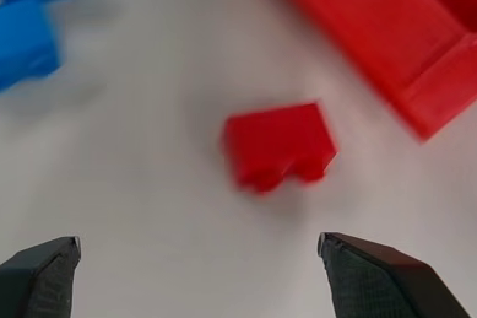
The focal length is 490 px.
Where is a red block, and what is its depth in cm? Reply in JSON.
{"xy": [280, 145], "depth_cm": 15.2}
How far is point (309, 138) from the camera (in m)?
0.152
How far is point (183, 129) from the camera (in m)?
0.172
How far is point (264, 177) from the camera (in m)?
0.155
